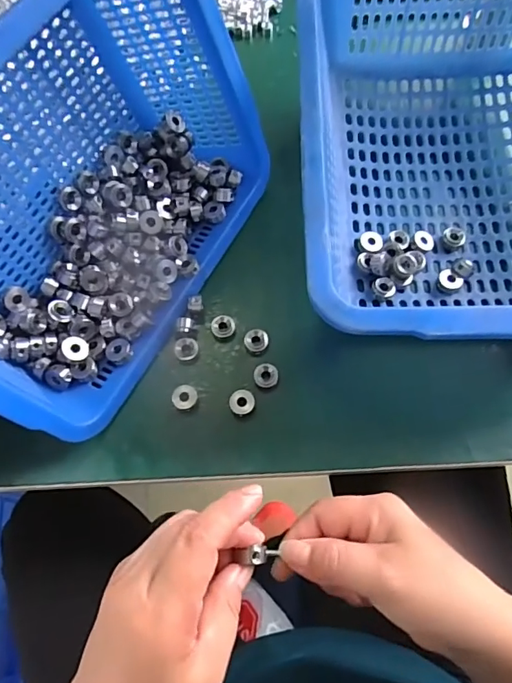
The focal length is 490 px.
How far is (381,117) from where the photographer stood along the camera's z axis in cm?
48.9

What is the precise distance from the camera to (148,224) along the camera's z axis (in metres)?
0.42

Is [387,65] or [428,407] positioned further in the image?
[387,65]

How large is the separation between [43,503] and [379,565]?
1.383ft

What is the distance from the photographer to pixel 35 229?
0.39 meters

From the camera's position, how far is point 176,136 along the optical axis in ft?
1.42

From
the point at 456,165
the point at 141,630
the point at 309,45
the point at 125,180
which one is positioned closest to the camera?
the point at 141,630

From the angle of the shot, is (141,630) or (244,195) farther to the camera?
(244,195)

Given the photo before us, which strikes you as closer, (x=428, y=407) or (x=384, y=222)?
(x=428, y=407)

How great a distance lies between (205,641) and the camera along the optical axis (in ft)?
0.80

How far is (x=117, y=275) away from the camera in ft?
1.34

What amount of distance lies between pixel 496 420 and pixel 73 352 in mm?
338

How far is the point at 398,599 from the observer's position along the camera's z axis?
256 millimetres

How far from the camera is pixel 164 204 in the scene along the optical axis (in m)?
0.43

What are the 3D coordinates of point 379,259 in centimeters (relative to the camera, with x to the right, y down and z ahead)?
(10.5, -7.0, 41.5)

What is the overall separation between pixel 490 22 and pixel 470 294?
0.27 metres

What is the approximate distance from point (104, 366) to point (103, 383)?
1.5 centimetres

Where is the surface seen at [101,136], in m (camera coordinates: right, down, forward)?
(-0.131, -0.174, 0.414)

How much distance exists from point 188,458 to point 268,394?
8.2 cm

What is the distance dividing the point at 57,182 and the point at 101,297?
0.10 meters

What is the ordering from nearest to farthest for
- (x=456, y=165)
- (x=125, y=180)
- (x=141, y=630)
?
(x=141, y=630), (x=125, y=180), (x=456, y=165)

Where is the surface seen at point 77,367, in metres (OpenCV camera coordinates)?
(-0.141, 0.021, 0.386)

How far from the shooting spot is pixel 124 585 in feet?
0.77
